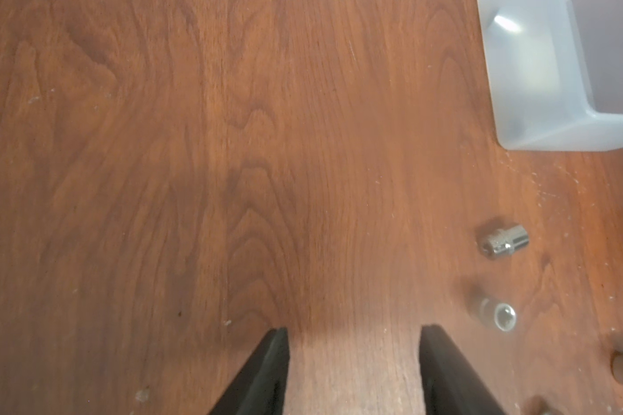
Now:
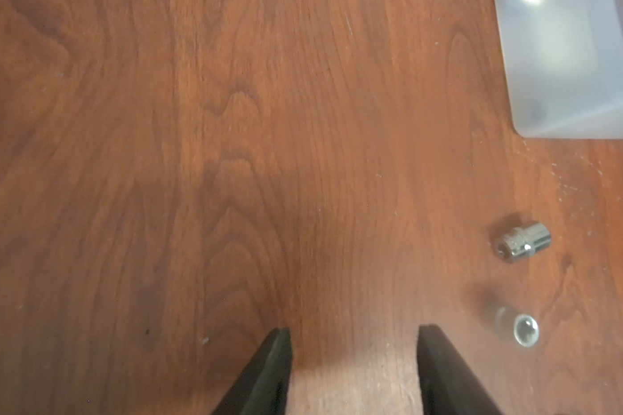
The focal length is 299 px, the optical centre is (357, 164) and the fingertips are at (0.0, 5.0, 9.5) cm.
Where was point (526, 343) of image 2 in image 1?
[505, 329]
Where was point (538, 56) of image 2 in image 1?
[518, 78]
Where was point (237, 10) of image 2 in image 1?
[256, 39]
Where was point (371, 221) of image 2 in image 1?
[371, 222]
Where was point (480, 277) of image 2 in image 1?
[467, 272]
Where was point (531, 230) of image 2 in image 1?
[511, 231]
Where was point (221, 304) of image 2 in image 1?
[242, 291]
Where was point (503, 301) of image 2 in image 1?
[487, 293]
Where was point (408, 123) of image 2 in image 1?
[404, 137]
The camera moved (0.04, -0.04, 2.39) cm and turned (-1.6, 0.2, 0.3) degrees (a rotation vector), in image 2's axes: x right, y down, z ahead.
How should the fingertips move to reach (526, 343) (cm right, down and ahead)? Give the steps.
Match in image 1: (505, 329)
Lens distortion: small
Without the rotation = (505, 329) rotated by (1.6, -0.2, -0.3) degrees = (502, 317)
Disparity in y = 317 - 343 = -26 px
Pixels from centre = 317 - 164 = 153 px
Depth = (focal length * move down - pixels from centre * move ahead) / disparity = (299 * (-0.04) - 153 * 2.39) / (-26) = (-11.96 - 365.67) / (-26) = -377.63 / (-26) = 14.5 cm
Right of the camera ~ 8.2 cm
Down from the camera ~ 8.1 cm
Offset = (right, down, depth) - fingertips = (8.2, 8.1, 14.5) - (0.0, 5.0, 9.5) = (8.2, 3.1, 5.0) cm
Between the fingers? no
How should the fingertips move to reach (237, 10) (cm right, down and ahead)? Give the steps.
Match in image 1: (256, 39)
Lens distortion: small
Without the rotation = (256, 39) rotated by (1.6, -0.2, -0.3) degrees = (253, 29)
Disparity in y = 29 - 10 = 19 px
Pixels from centre = 29 - 164 = -135 px
Depth = (focal length * move down - pixels from centre * move ahead) / disparity = (299 * (-0.04) - (-135) * 2.39) / 19 = (-11.96 - (-322.65)) / 19 = 310.69 / 19 = 16.4 cm
Right of the camera ~ -6.6 cm
Down from the camera ~ -7.9 cm
Offset = (right, down, depth) - fingertips = (-6.6, -7.9, 16.4) - (0.0, 5.0, 9.5) = (-6.6, -12.9, 6.9) cm
Between the fingers? no
